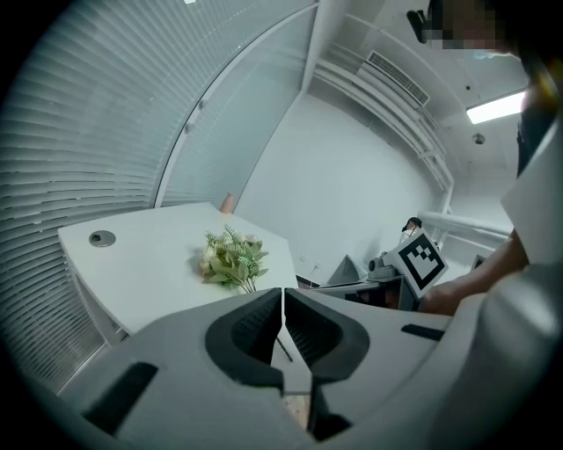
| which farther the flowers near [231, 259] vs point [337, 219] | point [337, 219] |
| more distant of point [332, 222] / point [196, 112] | point [332, 222] |
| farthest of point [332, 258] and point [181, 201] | point [332, 258] |
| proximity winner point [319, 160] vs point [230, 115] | point [230, 115] |
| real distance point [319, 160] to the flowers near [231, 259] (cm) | 175.7 |
